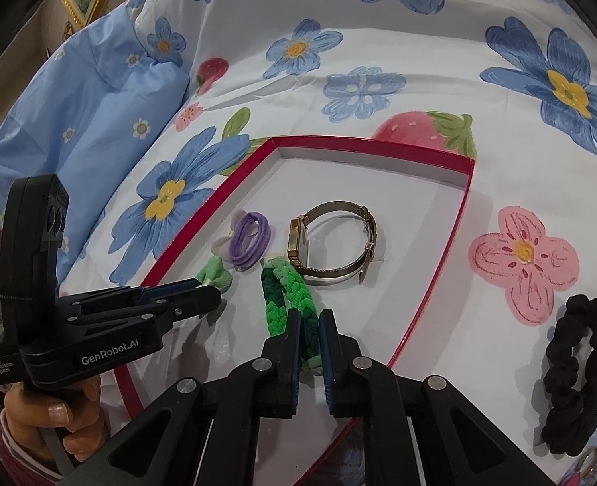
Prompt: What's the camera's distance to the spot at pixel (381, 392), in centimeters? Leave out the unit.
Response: 6.2

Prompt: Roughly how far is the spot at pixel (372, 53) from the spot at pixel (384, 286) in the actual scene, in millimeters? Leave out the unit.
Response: 322

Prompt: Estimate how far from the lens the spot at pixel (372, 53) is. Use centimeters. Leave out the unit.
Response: 25.9

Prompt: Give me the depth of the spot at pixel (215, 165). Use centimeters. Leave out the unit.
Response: 29.5

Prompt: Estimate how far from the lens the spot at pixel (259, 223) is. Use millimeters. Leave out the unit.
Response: 203

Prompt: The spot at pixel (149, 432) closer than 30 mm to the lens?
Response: No

